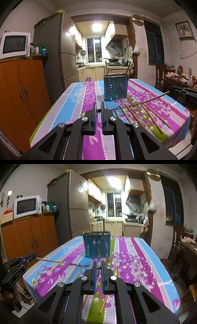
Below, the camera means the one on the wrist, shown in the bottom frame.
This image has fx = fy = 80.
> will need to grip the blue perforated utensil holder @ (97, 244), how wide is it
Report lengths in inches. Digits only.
5.7
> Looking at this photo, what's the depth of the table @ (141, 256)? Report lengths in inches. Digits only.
16.2
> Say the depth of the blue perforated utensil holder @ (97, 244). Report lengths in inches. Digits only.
15.8
